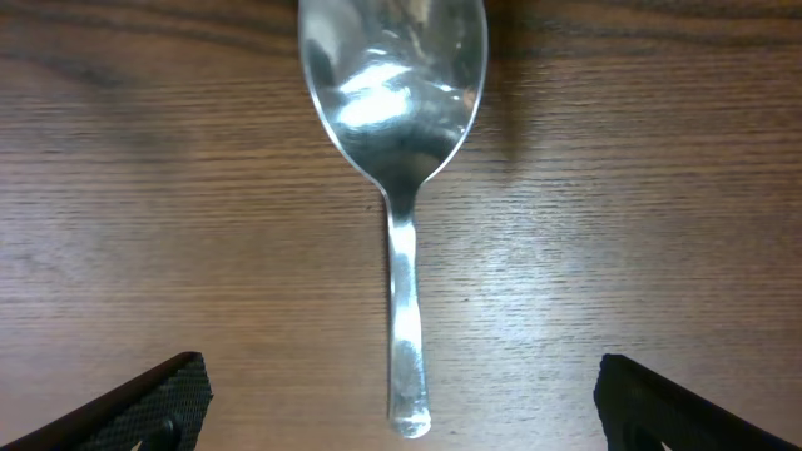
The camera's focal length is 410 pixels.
> what in-plane offset gets the end effector aligned with the silver utensil at (394,51) in the wrist cam view
A) 0.0 inches left / 2.7 inches up
B) 0.0 inches left / 2.7 inches down
A) 0.0 inches left / 2.7 inches up
> How far ahead of the fingertips, along the approach axis, is the silver utensil at (394,51)?
A) 1.1 inches
B) 0.7 inches
C) 3.2 inches
D) 1.9 inches
A) 1.1 inches
